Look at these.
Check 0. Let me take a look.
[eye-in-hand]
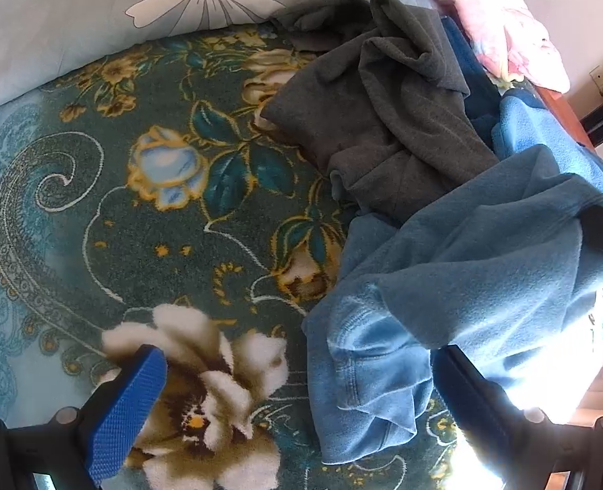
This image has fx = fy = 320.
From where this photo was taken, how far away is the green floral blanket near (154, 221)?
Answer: 0.242 meters.
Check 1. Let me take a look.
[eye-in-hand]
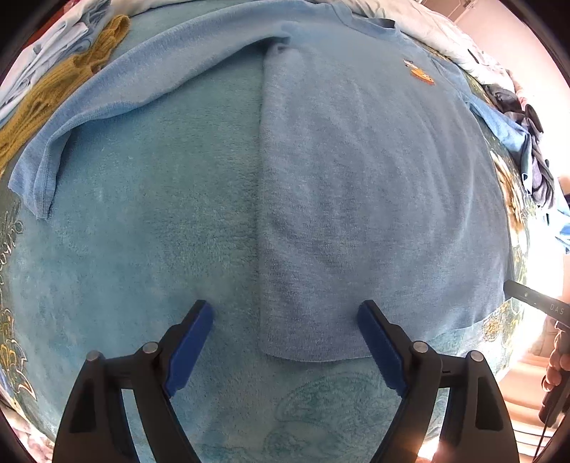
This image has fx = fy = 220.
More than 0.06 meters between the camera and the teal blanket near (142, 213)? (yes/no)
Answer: Yes.
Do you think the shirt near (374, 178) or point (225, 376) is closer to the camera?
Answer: Point (225, 376).
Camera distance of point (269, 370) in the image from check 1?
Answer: 0.107 meters.
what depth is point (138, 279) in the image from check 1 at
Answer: 0.106 meters.
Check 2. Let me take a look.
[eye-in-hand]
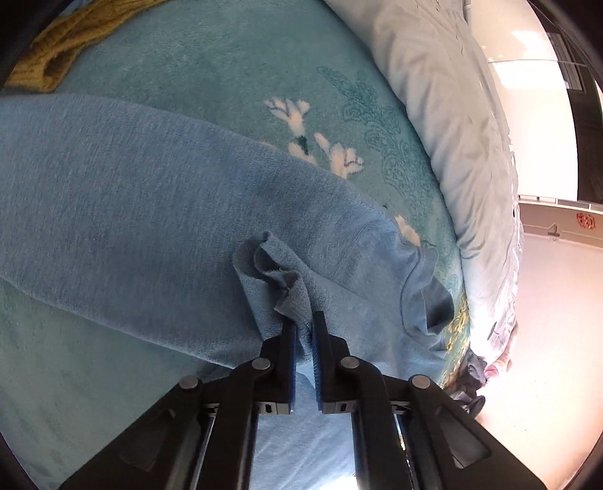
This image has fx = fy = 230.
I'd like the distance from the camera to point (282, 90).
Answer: 0.126 meters.
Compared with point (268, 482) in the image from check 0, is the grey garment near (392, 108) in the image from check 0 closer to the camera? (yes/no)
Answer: No.
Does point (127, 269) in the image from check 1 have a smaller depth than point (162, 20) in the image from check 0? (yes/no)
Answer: Yes.
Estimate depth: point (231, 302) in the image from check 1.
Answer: 0.113 meters.
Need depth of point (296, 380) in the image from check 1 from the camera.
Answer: 0.107 meters.
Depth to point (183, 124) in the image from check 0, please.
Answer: 0.275 meters.
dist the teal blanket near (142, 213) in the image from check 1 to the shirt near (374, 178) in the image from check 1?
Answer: 0.148 meters.
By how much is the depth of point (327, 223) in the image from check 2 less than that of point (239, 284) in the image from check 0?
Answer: 0.099 meters.
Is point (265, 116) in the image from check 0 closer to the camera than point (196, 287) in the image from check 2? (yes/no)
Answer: No.
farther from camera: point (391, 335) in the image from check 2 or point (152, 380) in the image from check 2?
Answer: Point (391, 335) in the image from check 2.
